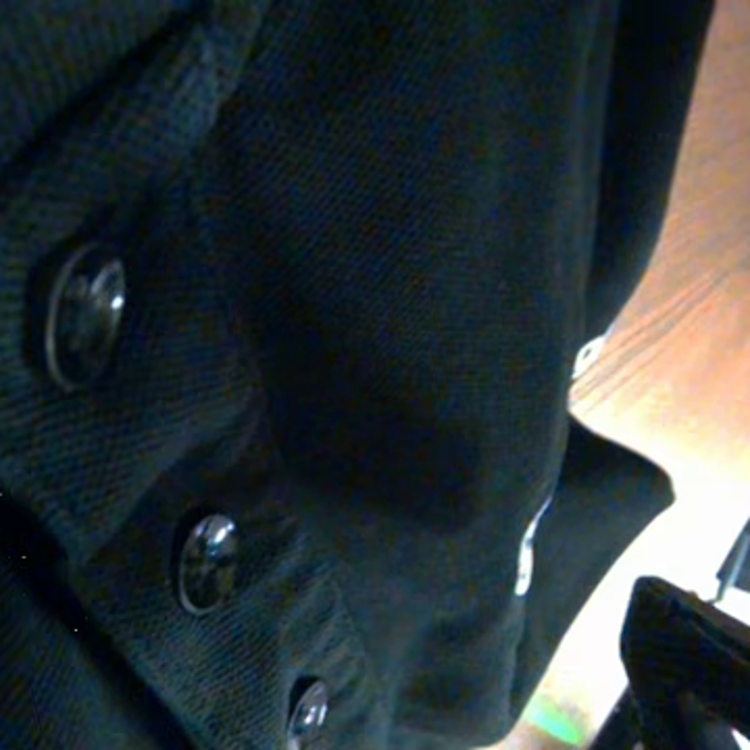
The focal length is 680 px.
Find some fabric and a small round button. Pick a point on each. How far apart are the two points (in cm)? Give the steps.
Fabric: pixel (365, 173), depth: about 7.8 cm
Small round button: pixel (207, 559), depth: about 7.7 cm
Gap across the image: about 4.8 cm
Depth gap = 7.8 - 7.7 = 0.1 cm
Straight-line distance = sqrt(gap across the image^2 + depth gap^2) = sqrt(4.8^2 + 0.1^2) = 4.8 cm
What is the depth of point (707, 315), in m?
0.359
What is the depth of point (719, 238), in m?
0.338
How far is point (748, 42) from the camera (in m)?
0.288
